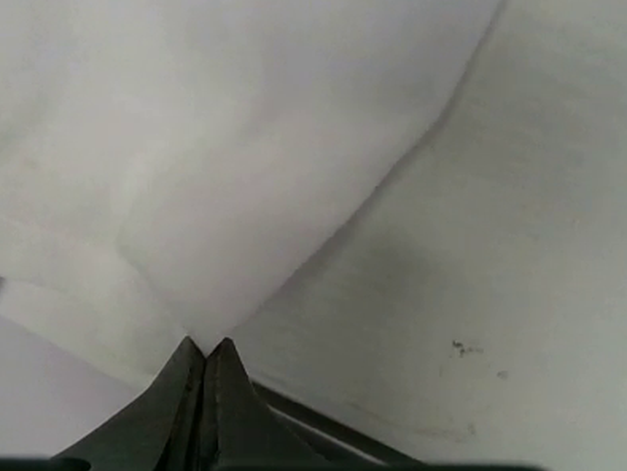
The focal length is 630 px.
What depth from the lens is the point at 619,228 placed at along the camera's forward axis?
14.0 centimetres

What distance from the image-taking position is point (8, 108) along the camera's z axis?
0.514 ft

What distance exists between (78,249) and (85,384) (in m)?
0.054

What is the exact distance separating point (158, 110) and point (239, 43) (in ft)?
0.088

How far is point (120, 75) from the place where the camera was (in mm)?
147

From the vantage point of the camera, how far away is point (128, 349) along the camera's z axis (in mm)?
185

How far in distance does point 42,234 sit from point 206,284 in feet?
0.171

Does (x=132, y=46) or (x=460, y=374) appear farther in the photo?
(x=460, y=374)

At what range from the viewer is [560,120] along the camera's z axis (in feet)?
0.437

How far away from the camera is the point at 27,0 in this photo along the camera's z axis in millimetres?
143

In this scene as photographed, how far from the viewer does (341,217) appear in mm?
151

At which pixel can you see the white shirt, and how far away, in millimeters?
[124,132], 154 millimeters

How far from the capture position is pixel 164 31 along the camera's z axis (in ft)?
0.458

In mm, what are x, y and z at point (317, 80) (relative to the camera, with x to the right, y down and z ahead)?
(0, -33, 137)

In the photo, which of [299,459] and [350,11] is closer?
[299,459]

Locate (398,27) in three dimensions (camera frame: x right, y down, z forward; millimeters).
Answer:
(16, -41, 130)

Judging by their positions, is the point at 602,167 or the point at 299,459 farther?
the point at 602,167
